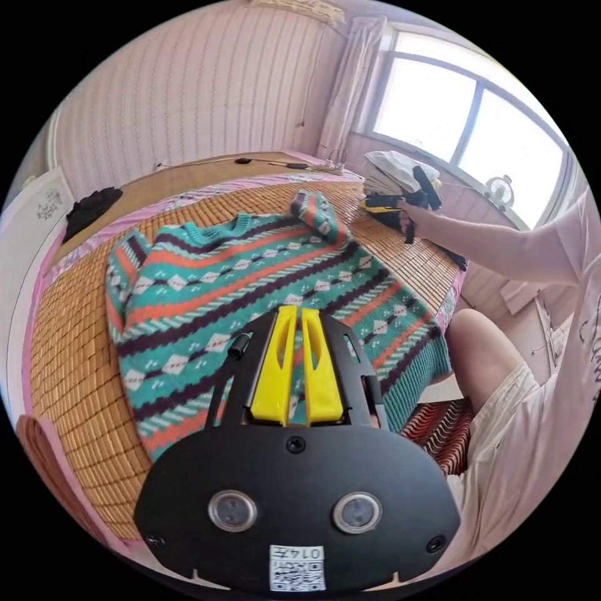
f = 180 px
Estimate how far from the lens the surface at (x=333, y=419) is. Give it in metres. Answer: Somewhere near 0.06 m.
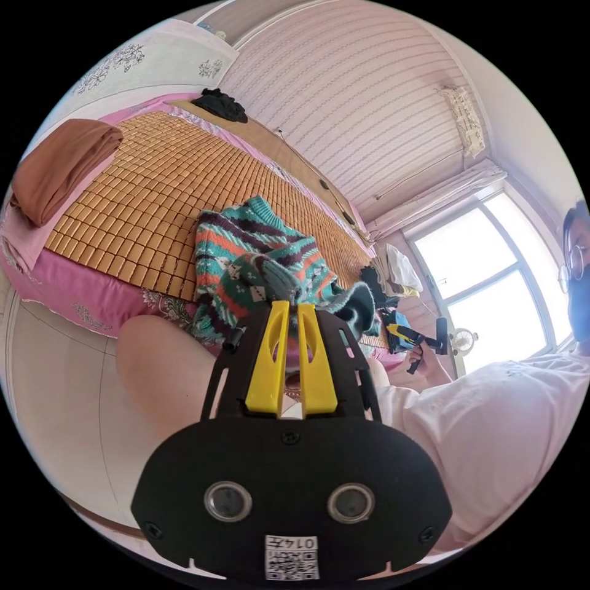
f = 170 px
Estimate how far from the lens the surface at (x=195, y=237) is. Give it in metres. Answer: Somewhere near 0.36 m.
